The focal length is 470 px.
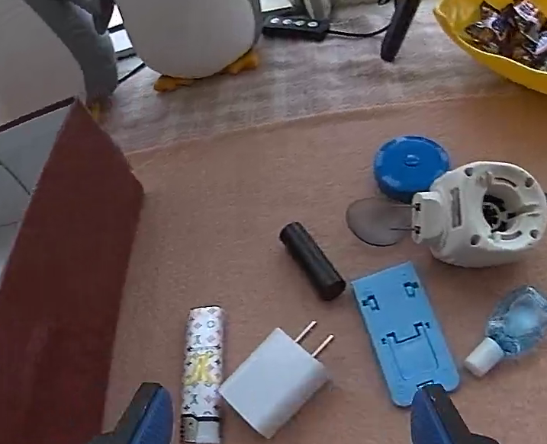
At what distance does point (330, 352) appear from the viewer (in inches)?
9.78

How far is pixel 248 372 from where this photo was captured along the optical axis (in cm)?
23.1

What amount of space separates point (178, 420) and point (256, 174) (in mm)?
179

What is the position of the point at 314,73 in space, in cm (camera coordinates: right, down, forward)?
(3.5, -13.2, 40.1)

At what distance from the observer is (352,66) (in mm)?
394

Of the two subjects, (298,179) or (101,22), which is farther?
(101,22)

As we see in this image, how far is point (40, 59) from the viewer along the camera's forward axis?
390 millimetres

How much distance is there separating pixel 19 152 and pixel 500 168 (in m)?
0.327

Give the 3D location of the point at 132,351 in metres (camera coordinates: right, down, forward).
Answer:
(-0.090, 0.081, 0.280)

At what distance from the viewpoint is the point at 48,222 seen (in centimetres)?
24.2

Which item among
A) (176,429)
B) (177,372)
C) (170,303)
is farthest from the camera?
(170,303)

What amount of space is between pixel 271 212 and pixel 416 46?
0.709 feet

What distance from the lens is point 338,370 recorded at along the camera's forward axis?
241mm

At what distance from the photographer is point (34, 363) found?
0.692 feet

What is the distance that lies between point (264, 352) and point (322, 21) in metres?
0.341

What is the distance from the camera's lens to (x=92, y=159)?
11.52 inches

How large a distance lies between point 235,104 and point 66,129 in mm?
169

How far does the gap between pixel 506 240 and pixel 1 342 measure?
0.837 feet

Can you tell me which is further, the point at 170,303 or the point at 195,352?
the point at 170,303

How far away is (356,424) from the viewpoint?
22.1 cm

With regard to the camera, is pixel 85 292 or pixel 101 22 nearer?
pixel 85 292

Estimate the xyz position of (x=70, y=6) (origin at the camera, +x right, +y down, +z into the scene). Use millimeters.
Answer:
(-196, -213, 392)

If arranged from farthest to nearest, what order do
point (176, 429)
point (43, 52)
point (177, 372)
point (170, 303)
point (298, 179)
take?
point (43, 52) → point (298, 179) → point (170, 303) → point (177, 372) → point (176, 429)
